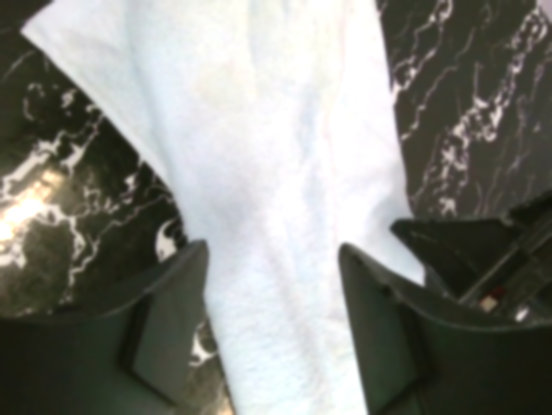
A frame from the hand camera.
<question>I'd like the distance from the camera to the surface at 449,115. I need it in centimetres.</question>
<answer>36.3 centimeters.</answer>
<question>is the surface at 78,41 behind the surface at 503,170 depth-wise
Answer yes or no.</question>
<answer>No.</answer>
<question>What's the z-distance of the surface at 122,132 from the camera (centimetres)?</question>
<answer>22.7 centimeters.</answer>
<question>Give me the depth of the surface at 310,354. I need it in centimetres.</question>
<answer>28.9 centimeters.</answer>
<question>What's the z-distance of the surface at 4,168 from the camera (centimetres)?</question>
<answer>20.0 centimeters.</answer>
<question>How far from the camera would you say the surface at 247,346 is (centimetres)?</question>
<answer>26.5 centimeters.</answer>
